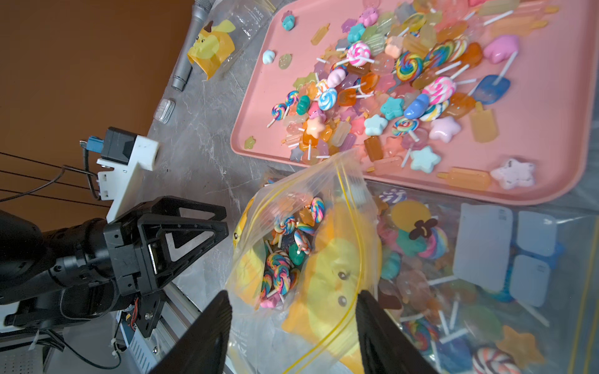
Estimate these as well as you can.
Input: to get to the ziploc bag @ 288,326, which way does the gripper go and how far on each axis
Output: Left 0.6 cm, down 12.1 cm and forward 6.2 cm
Input: sideways move needed to align with the swirl lollipop @ 408,65?
Output: Right 11.9 cm
Input: How far ahead of your fingertips is the swirl lollipop @ 408,65, counting only the way the gripper faces?
Output: ~18.4 cm
